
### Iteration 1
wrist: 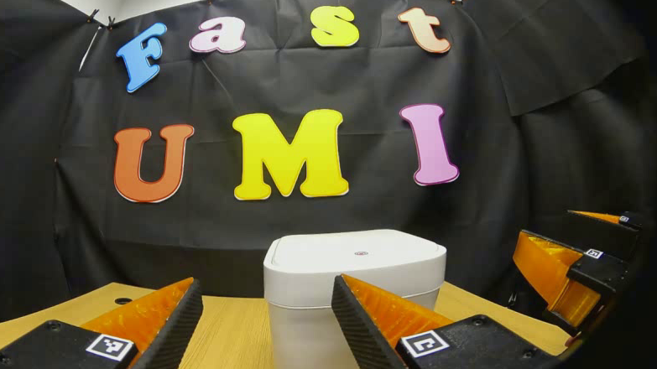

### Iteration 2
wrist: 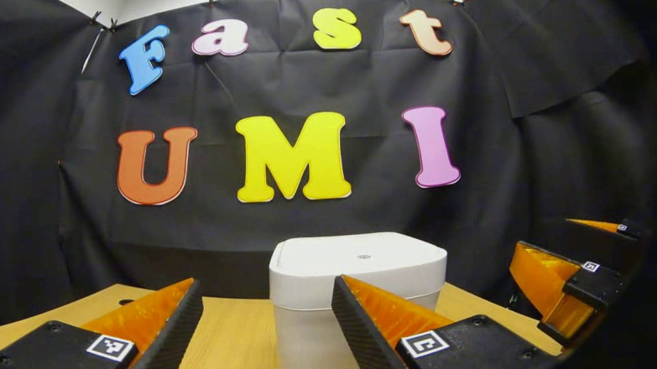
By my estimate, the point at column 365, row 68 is 93 cm from the camera.
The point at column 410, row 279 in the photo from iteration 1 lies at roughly 25 cm from the camera.
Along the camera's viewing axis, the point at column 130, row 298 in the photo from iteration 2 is 57 cm out.
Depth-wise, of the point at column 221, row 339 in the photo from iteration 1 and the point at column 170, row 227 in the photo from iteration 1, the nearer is the point at column 221, row 339 in the photo from iteration 1.
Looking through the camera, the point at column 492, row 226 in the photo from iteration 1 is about 79 cm away.
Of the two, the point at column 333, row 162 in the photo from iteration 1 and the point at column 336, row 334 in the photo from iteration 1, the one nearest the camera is the point at column 336, row 334 in the photo from iteration 1.
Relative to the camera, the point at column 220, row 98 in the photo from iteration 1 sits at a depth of 83 cm.
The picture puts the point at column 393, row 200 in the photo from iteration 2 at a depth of 86 cm.
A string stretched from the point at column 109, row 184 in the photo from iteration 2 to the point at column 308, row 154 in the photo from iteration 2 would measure 71 cm.
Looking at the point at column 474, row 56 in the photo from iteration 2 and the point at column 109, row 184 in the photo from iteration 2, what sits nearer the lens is the point at column 109, row 184 in the photo from iteration 2.
